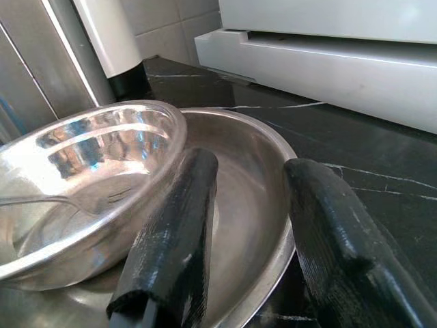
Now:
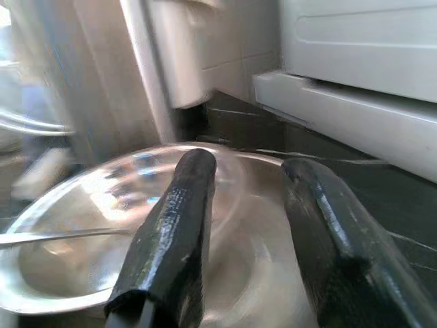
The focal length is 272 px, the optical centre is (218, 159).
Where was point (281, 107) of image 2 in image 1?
[225, 67]
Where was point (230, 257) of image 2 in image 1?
hidden
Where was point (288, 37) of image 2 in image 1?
out of view
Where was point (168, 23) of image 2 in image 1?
out of view
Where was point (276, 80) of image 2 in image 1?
[217, 39]
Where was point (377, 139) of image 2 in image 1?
[316, 84]
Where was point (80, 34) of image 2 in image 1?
out of view
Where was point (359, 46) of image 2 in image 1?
out of view
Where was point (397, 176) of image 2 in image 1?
[335, 113]
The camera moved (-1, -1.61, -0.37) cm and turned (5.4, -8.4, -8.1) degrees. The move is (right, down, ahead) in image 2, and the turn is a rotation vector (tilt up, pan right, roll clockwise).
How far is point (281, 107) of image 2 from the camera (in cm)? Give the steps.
Same point in image 1: (225, 67)
Lens distortion: small
Without the rotation = (225, 67) rotated by (-5.4, 8.4, 8.1) degrees = (276, 98)
Parallax in y = 98 − 107 = -9 px, too small to triangulate
Depth ≈ 48.6 cm
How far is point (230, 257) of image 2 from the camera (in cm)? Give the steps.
Same point in image 1: hidden, so can't triangulate
Depth ≈ 16.9 cm
